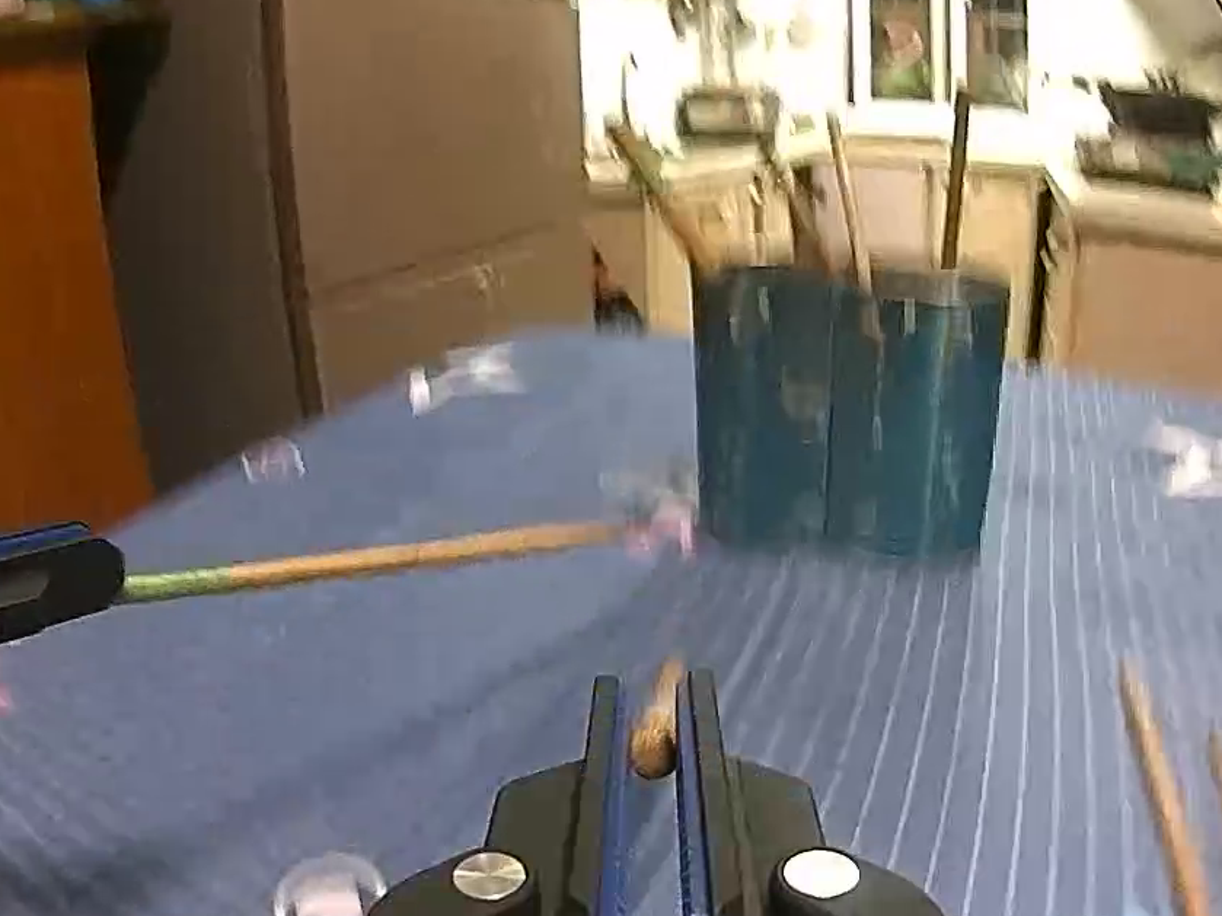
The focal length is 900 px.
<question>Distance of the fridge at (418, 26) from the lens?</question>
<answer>About 91.5cm.</answer>
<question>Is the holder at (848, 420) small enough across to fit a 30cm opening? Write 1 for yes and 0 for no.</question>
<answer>1</answer>
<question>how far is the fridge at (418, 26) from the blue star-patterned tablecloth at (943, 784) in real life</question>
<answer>About 94.8cm.</answer>
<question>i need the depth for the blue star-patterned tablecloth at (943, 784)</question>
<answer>About 28.0cm.</answer>
